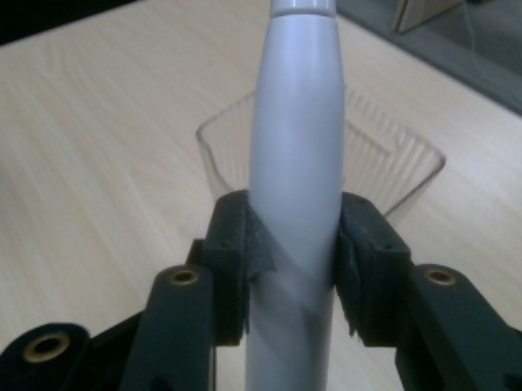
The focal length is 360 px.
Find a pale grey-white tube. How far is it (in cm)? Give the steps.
Pixel: (297, 139)
Edges: (249, 194), (340, 197)
Size in pixels = √((340 − 249)² + (197 − 194)²) = 91 px
Actual size ≈ 2.3 cm
Depth = focal length × actual size ÷ size in pixels = 360 × 2.3 ÷ 91 = 9.1 cm
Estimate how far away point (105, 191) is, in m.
0.309
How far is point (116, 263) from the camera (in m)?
0.270
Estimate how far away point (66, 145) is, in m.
0.338
